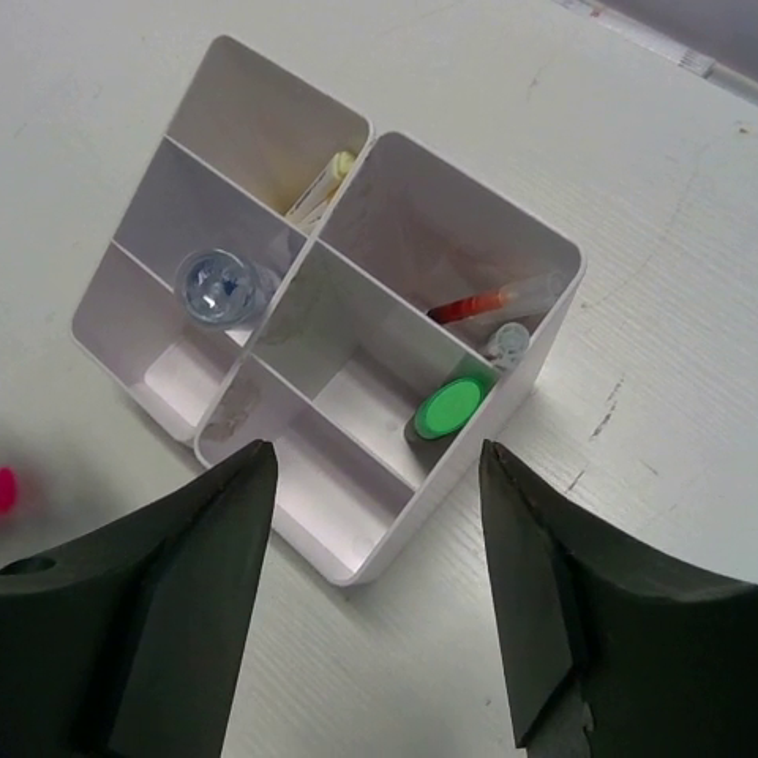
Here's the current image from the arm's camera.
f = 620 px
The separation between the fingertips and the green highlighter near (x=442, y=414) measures 8.2 centimetres.
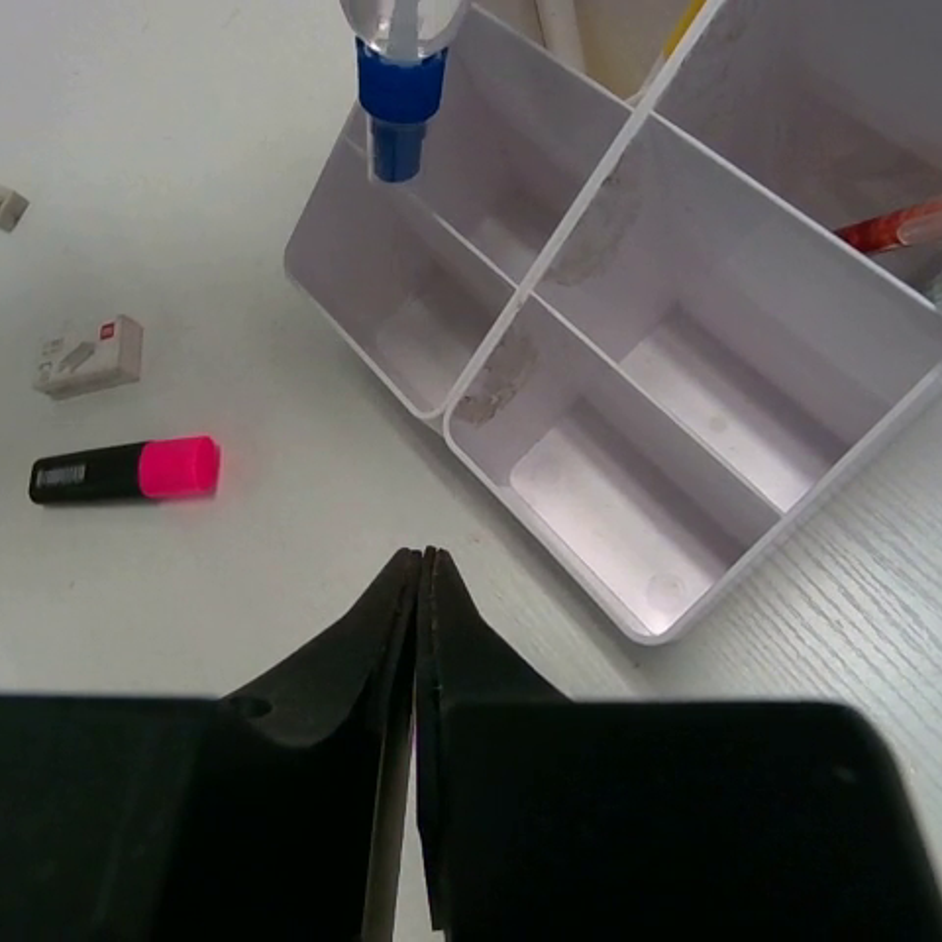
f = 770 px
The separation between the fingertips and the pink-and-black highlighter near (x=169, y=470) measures 23.2 centimetres.
